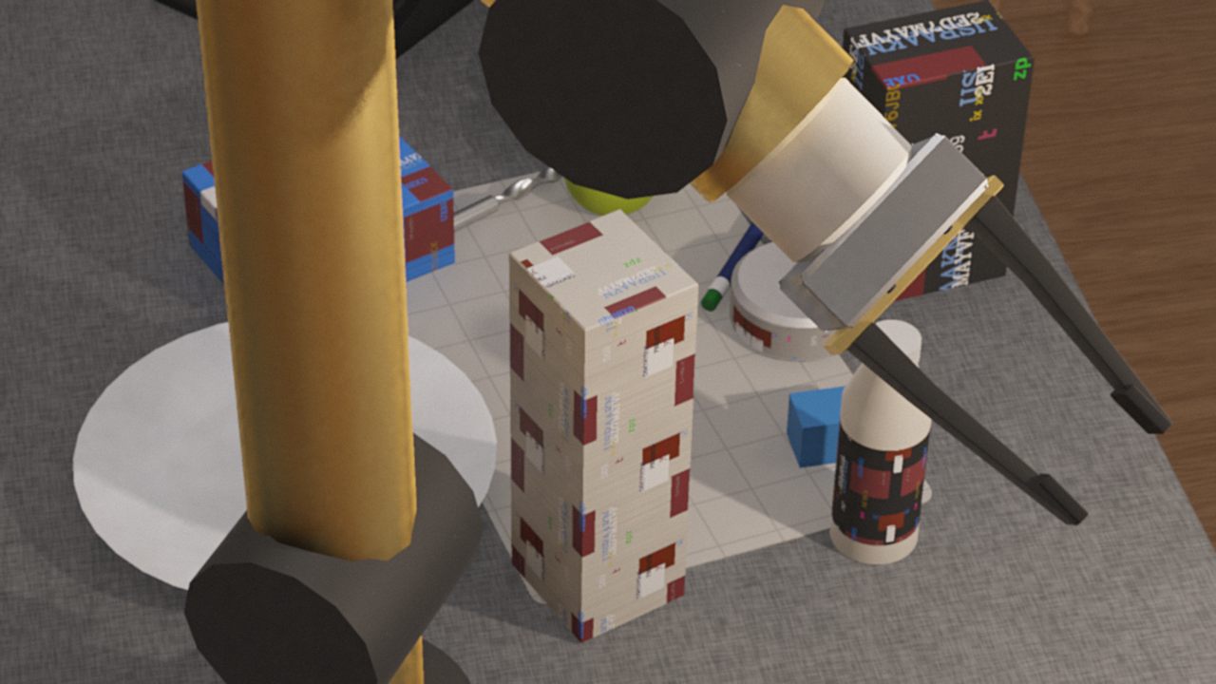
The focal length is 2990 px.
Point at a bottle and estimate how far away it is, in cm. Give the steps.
Location: (880, 463)
Endpoints: (836, 460), (924, 469)
Span in the image = sqrt((924 - 836)^2 + (469 - 460)^2) = 88 px
Physical span ≈ 4.9 cm
Depth = focal length * physical span / span in the image = 2990 * 4.9 / 88 = 166.5 cm
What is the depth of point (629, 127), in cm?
118.6
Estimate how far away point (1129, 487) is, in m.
1.763
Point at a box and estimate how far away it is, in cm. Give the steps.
Location: (600, 422)
Endpoints: (510, 426), (691, 426)
Span in the image = 691 - 510 = 181 px
Physical span ≈ 10.1 cm
Depth = focal length * physical span / span in the image = 2990 * 10.1 / 181 = 166.8 cm
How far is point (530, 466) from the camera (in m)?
1.631
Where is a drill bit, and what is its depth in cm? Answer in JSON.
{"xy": [507, 195], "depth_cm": 194.9}
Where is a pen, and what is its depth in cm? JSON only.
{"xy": [729, 268], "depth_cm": 189.3}
